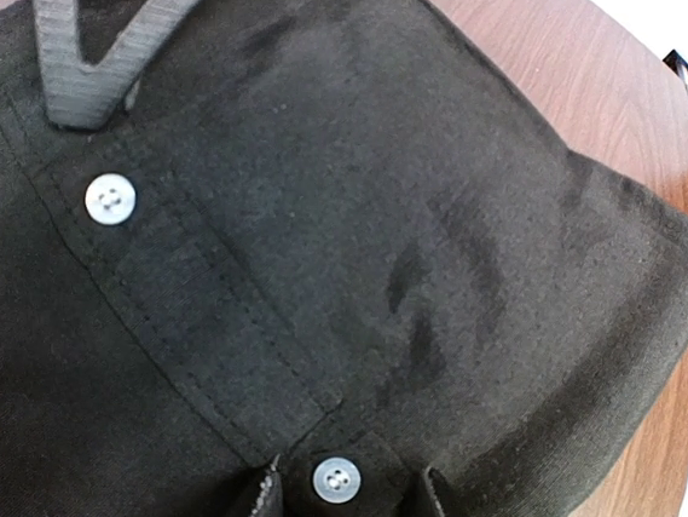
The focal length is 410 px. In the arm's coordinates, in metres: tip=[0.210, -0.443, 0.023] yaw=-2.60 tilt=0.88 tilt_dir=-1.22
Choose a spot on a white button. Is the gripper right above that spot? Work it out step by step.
White button: at (109, 199)
Where the gripper would land: (347, 487)
Offset right in the image ≈ -0.075 m
Offset up in the image ≈ 0.074 m
Image right, in the arm's axes = (cos(yaw), sin(yaw)) = (cos(-2.60), sin(-2.60)) = (-0.857, -0.516)
Image up, in the arm's axes = (-sin(yaw), cos(yaw)) = (0.516, -0.857)
Move = offset right × image right + offset up × image up = -0.075 × (-0.857, -0.516) + 0.074 × (0.516, -0.857) = (0.102, -0.025) m
New position = tip + move = (0.210, -0.443) + (0.102, -0.025) = (0.312, -0.468) m
Distance to move = √(0.102² + (-0.025)²) = 0.105 m
Lined up (within 0.02 m)? 0.105 ≥ 0.02, so no
